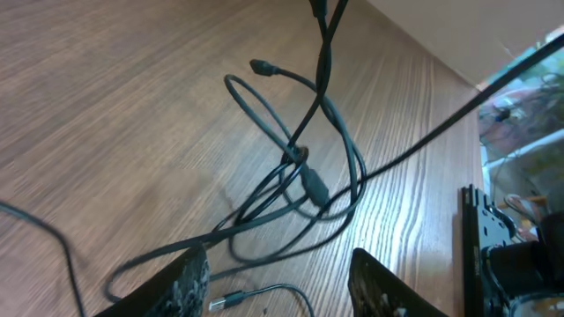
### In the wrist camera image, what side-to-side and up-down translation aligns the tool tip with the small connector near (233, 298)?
left: 43 millimeters, down: 154 millimeters

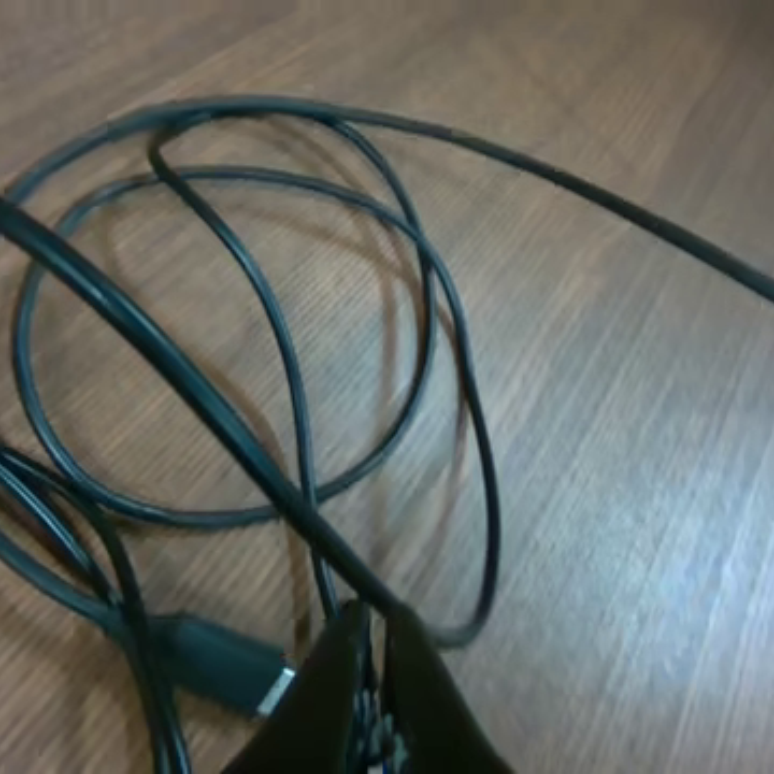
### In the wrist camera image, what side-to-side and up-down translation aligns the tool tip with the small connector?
left: 32 millimeters, down: 42 millimeters

